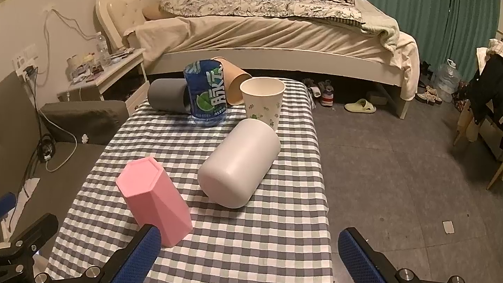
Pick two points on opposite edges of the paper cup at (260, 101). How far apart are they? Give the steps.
Physical span ≈ 6.1 cm
Endpoints: (243, 98), (281, 105)
Span in the image = sqrt((281 - 243)^2 + (105 - 98)^2) = 39 px
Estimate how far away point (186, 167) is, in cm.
32.5
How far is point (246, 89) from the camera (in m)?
0.341
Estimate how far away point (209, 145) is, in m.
0.355
